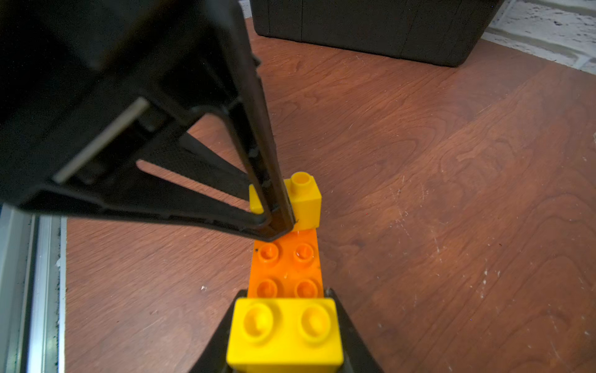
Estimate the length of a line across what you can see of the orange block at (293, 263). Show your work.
Physical size: about 2.9 cm
Edges: (251, 263), (319, 263)
Apparent size = 319 - 251 = 68 px
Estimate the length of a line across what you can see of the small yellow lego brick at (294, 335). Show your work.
Physical size: about 3.2 cm
Edges: (230, 335), (339, 335)
Apparent size = 339 - 230 = 109 px
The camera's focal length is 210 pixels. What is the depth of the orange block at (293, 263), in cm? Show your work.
Distance from the camera = focal length * physical size / apparent size = 210 * 2.9 / 68 = 9.0 cm
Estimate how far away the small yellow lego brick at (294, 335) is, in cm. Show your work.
Distance from the camera = focal length * physical size / apparent size = 210 * 3.2 / 109 = 6.2 cm
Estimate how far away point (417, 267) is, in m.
0.151
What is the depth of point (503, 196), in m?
0.188
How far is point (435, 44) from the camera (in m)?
0.323
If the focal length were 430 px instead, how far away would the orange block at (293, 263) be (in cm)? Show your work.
Distance from the camera = focal length * physical size / apparent size = 430 * 2.9 / 68 = 18.3 cm
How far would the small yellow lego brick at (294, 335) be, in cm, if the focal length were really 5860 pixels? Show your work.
Distance from the camera = focal length * physical size / apparent size = 5860 * 3.2 / 109 = 172.0 cm
